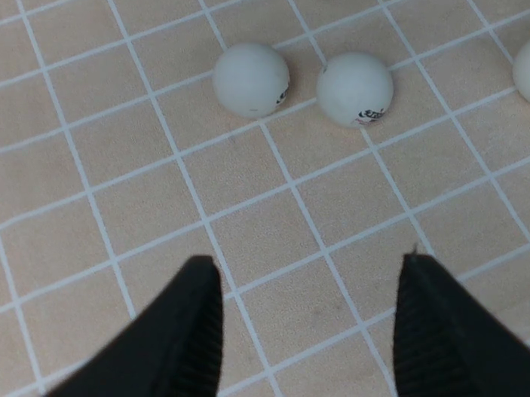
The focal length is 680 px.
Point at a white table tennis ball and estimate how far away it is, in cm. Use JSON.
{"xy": [355, 83], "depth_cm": 33.6}
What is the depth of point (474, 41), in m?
0.39
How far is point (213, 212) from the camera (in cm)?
34.5
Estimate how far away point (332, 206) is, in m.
0.35
